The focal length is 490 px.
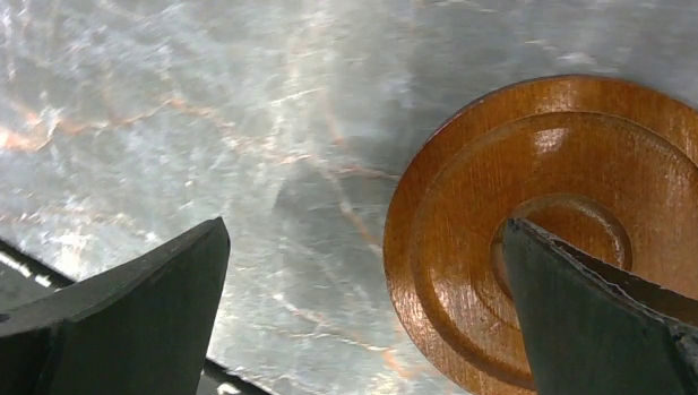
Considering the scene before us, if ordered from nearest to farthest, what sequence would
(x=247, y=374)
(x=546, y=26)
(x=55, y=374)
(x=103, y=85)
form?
(x=55, y=374)
(x=546, y=26)
(x=103, y=85)
(x=247, y=374)

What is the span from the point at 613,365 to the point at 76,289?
0.321 ft

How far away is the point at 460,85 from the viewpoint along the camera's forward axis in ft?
0.481

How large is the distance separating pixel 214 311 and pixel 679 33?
0.150 meters

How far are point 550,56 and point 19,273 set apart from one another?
0.226 metres

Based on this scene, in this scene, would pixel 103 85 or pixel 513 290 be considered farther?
pixel 103 85

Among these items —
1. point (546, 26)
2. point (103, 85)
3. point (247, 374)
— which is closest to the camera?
point (546, 26)

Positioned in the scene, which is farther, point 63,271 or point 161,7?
point 63,271

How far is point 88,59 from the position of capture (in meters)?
0.177

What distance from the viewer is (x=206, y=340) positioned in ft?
0.440

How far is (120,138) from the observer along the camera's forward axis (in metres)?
0.183

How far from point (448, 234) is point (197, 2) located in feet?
0.367

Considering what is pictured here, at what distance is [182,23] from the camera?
16.4cm

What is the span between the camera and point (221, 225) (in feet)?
0.475

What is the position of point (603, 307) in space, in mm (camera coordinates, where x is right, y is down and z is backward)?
(45, 19, -85)

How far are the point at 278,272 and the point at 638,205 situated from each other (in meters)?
0.120

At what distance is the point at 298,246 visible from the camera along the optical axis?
177 mm

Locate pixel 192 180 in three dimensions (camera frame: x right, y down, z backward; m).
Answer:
(-0.057, -0.006, -0.180)

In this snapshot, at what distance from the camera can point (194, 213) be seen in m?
0.184

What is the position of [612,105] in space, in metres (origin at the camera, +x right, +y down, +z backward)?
(0.074, -0.026, -0.133)

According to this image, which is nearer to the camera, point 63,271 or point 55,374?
point 55,374

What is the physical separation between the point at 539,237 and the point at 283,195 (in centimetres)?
8.8

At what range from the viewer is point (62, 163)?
0.633 feet
